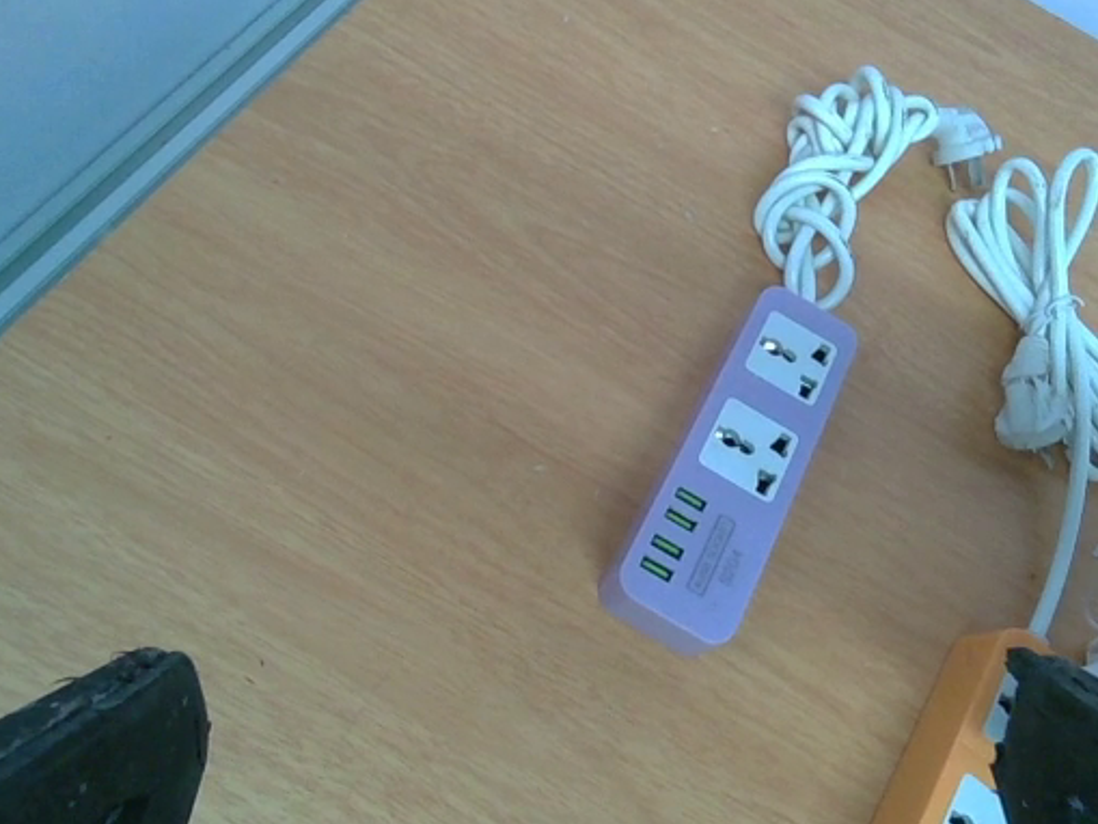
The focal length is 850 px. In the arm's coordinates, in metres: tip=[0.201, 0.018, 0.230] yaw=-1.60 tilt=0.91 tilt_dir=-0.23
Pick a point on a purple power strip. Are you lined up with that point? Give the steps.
Purple power strip: pixel (687, 577)
Spot straight below the gripper: (441, 759)
Gap right in the picture ≈ 0.083 m
Gap up in the picture ≈ 0.063 m
Picture right, in the arm's axes = (cos(yaw), sin(yaw)) = (cos(-1.60), sin(-1.60)) = (-0.029, -1.000)
Picture up, in the arm's axes = (-sin(yaw), cos(yaw)) = (1.000, -0.029)
Move = gap right · picture right + gap up · picture up = 0.083 · (-0.029, -1.000) + 0.063 · (1.000, -0.029) = (0.061, -0.085) m
Target = tip + move = (0.201, 0.018) + (0.061, -0.085) = (0.262, -0.067) m
Length of the move = √(0.061² + (-0.085)²) = 0.105 m
Lined up (within 0.02 m)? 0.105 ≥ 0.02, so no
